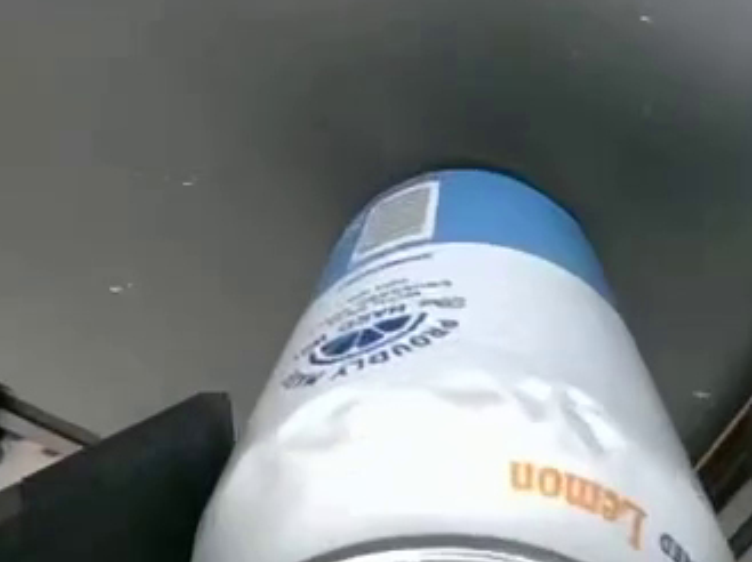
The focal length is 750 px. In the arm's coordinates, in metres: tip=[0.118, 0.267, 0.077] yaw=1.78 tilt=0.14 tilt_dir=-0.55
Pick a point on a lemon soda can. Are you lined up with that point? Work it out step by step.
Lemon soda can: pixel (456, 471)
Spot straight below the gripper: (494, 415)
Offset right in the picture: about -0.004 m
Offset up in the picture: about 0.016 m (measured parallel to the ground, though from here the point appears below the landing spot)
Picture right, in the arm's axes = (cos(yaw), sin(yaw)) = (cos(1.78), sin(1.78)) = (-0.208, 0.978)
Picture up, in the arm's axes = (-sin(yaw), cos(yaw)) = (-0.978, -0.208)
Move = offset right * picture right + offset up * picture up = -0.004 * (-0.208, 0.978) + 0.016 * (-0.978, -0.208) = (-0.015, -0.007) m
Goal = tip + move = (0.118, 0.267) + (-0.015, -0.007) = (0.103, 0.260) m
Distance to move = sqrt((-0.015)^2 + (-0.007)^2) = 0.017 m
Lined up (within 0.02 m)? 0.017 < 0.02, so yes
